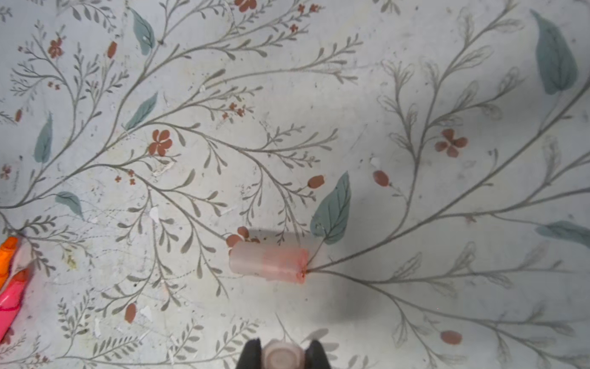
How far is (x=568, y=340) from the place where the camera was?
116mm

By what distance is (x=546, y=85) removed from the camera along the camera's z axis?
0.125 metres

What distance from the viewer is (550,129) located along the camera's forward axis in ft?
0.405

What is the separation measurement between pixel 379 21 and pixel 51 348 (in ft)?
0.853

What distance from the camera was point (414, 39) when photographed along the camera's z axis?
13.9cm

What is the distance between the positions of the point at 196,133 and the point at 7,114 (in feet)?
0.495

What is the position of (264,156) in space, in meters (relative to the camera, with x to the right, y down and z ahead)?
(-0.016, -0.014, 0.150)

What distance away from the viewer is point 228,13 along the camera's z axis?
16.2 centimetres

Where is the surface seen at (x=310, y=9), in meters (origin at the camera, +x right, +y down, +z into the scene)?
(0.008, -0.085, 0.152)

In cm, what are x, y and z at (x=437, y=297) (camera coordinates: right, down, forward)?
(6.3, 4.7, 12.7)

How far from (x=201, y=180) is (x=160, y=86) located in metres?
0.060

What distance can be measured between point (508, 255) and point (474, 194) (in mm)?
27

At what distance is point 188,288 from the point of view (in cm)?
15.4

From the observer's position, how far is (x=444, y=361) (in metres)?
0.124

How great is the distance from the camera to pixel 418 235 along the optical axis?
13.1 cm

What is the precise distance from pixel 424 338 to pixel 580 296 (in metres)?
0.061

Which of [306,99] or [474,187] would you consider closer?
[474,187]

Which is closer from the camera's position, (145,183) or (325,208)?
(325,208)

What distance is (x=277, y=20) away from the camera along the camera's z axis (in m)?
0.155

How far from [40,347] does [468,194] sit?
25.9 cm

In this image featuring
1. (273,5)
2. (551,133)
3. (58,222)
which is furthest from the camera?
(58,222)

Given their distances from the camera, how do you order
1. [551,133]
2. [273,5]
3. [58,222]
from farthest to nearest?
[58,222]
[273,5]
[551,133]

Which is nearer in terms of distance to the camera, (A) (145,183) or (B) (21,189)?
(A) (145,183)
